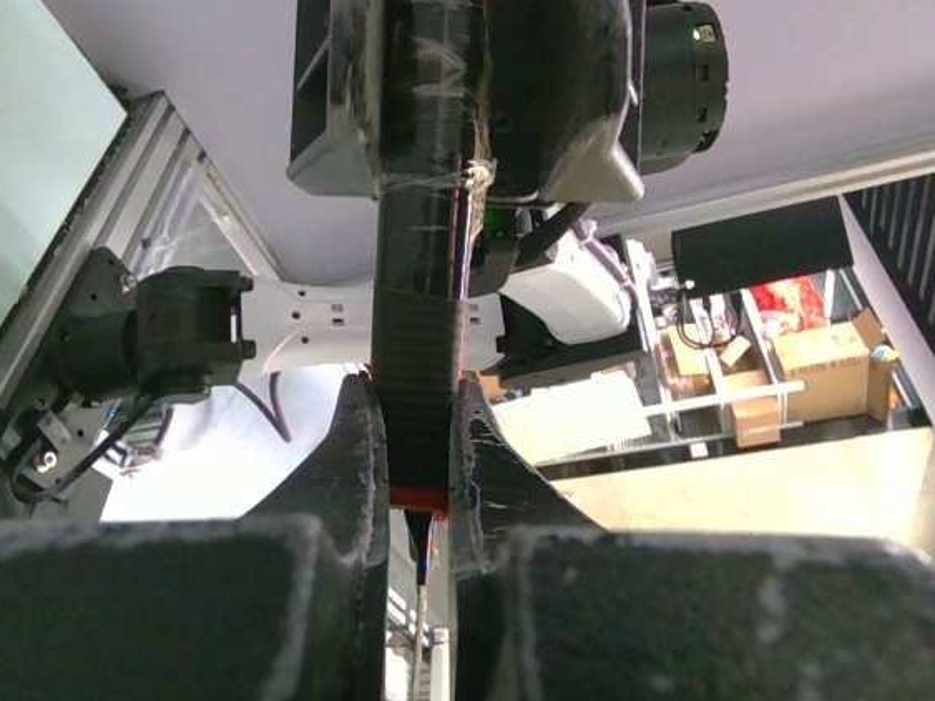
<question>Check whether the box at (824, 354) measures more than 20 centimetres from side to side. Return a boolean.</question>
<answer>true</answer>
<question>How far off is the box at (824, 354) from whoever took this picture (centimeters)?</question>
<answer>381 centimetres</answer>
